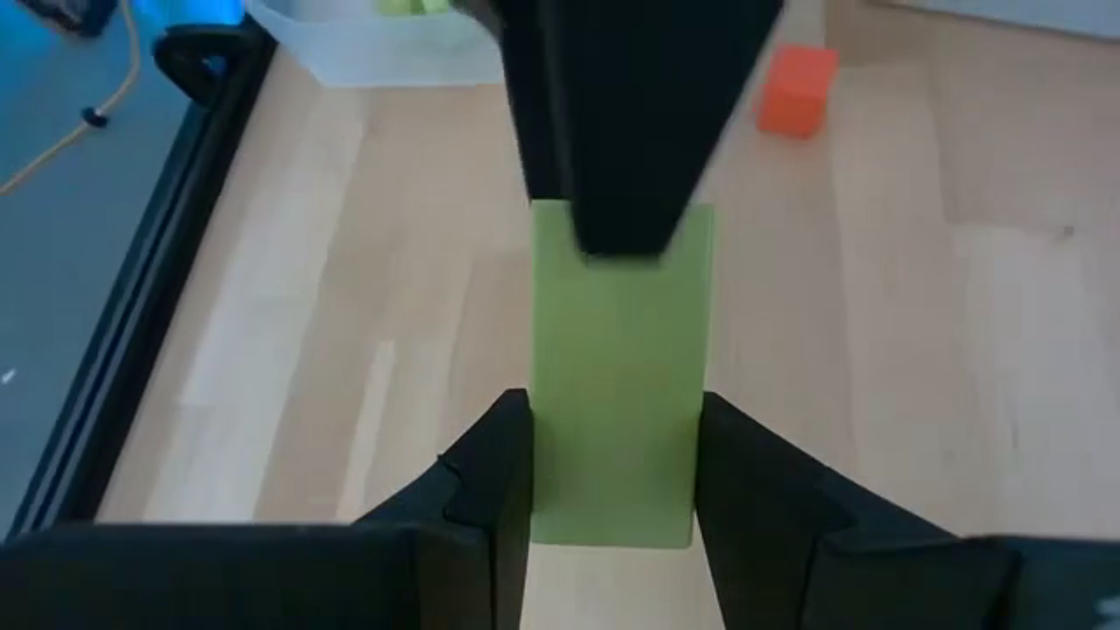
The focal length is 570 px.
**Question:** Quick check: width of the block located at column 802, row 69 in mm? Answer in JSON.
**Answer:** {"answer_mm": 30}

**Question:** Could you estimate how far the block located at column 802, row 69 is from the camera in mm? Answer in JSON.
**Answer:** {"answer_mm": 274}

